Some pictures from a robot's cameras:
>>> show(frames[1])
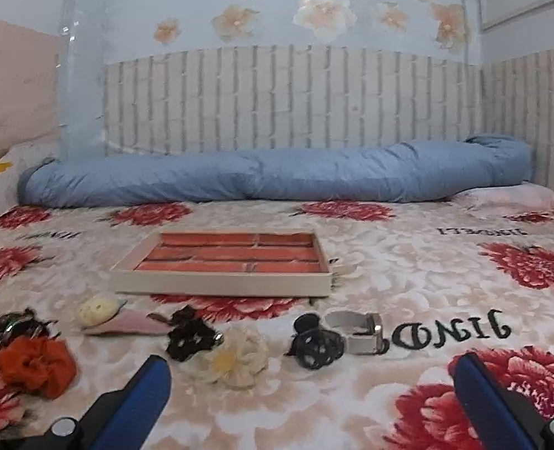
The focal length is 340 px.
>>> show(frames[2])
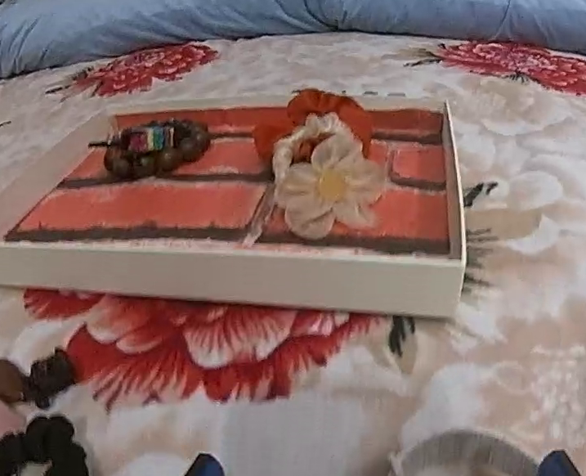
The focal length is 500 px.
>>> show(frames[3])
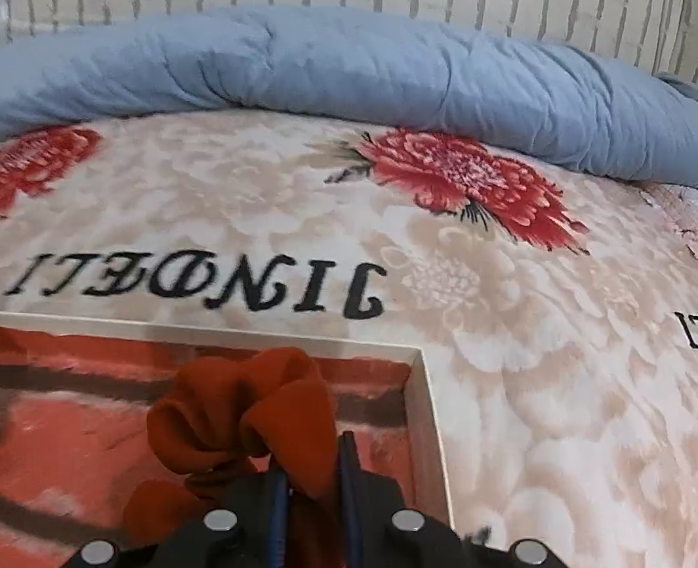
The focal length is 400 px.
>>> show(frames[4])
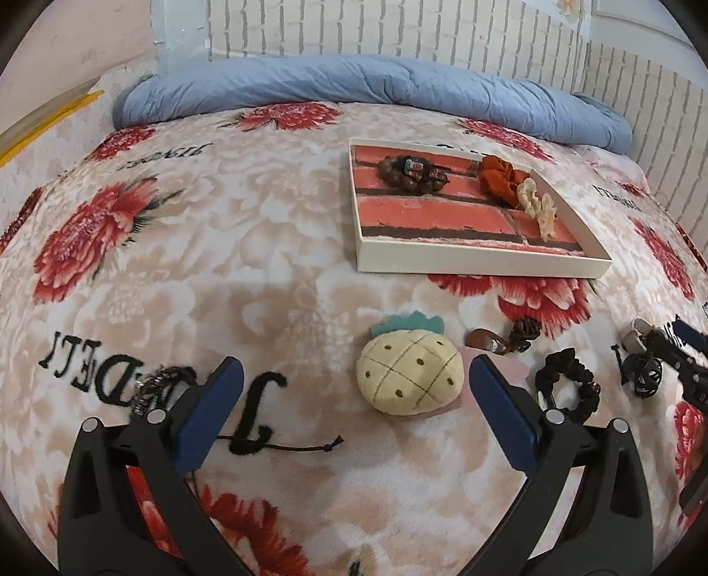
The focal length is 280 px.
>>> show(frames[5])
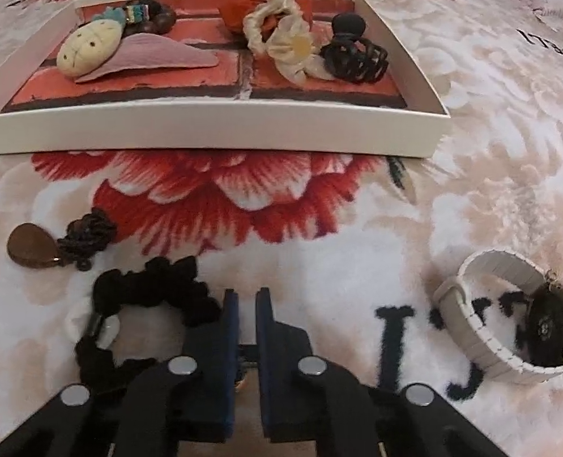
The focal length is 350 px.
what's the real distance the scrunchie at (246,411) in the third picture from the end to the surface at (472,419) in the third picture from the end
0.145 metres
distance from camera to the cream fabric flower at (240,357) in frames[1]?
0.295 metres
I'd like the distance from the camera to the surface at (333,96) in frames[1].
1.440 metres
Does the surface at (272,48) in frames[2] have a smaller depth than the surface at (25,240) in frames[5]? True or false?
false
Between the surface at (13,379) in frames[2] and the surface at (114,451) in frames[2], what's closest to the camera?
the surface at (114,451) in frames[2]
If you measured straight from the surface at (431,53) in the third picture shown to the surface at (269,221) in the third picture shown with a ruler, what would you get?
0.399 metres
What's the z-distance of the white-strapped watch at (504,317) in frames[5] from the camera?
0.146 metres
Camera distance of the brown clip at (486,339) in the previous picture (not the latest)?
0.192 metres
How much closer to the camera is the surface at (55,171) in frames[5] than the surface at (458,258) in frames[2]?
0.059 metres
